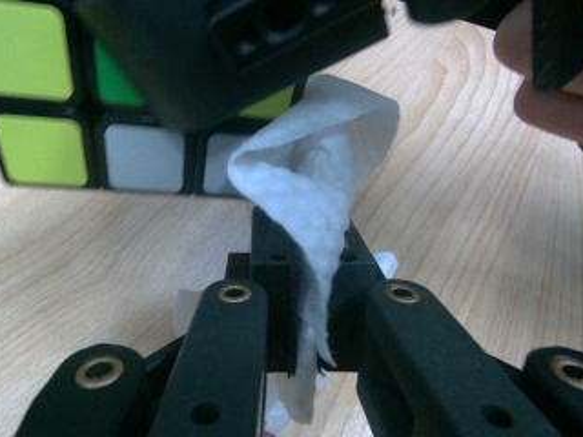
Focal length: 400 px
Between the spot at (441, 64) and the spot at (13, 172), the one lying at greater depth is the spot at (441, 64).
In the comparison between the spot at (350, 403) and the spot at (82, 95), the closer to the camera is the spot at (82, 95).
The nearer to the camera, of the spot at (463, 73) and the spot at (246, 75), is the spot at (246, 75).
The camera's distance to the spot at (101, 146) comes out to 0.071 m.
The distance separating the spot at (82, 95) and the spot at (350, 403) is roughly 0.121 m.
The Euclidean distance from the spot at (13, 172) to the spot at (463, 73) measures 0.300 m.
The direct distance between the spot at (101, 146) and the spot at (441, 64) works out to 0.289 m.
